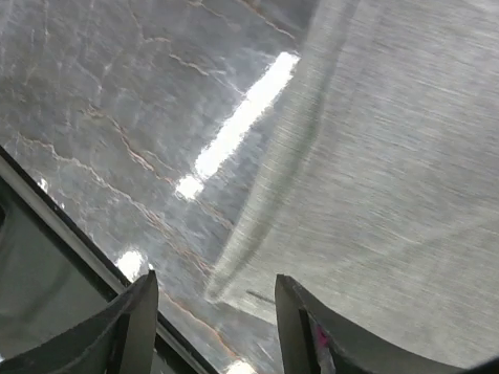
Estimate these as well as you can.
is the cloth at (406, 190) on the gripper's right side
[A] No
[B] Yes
B
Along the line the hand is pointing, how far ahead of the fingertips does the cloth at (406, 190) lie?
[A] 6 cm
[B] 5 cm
B
